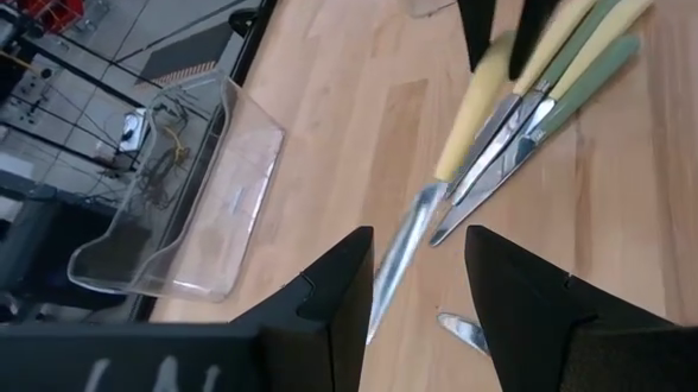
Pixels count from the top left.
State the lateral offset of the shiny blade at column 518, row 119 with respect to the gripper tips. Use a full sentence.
The left/right displacement of the shiny blade at column 518, row 119 relative to the tool tip is 10.1 centimeters to the right.
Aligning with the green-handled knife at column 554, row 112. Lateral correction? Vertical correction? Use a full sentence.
To aim the arm at the green-handled knife at column 554, row 112, jog it 12.5 centimeters to the right and 0.3 centimeters up.
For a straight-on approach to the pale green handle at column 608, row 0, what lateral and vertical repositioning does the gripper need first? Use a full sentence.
Relative to where the gripper currently aims, the pale green handle at column 608, row 0 lies 17.8 centimeters to the right and 8.9 centimeters up.
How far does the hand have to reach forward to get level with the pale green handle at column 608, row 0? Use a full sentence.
Moving straight along its axis, the tool tip reaches the level of the pale green handle at column 608, row 0 after 25.6 centimeters.
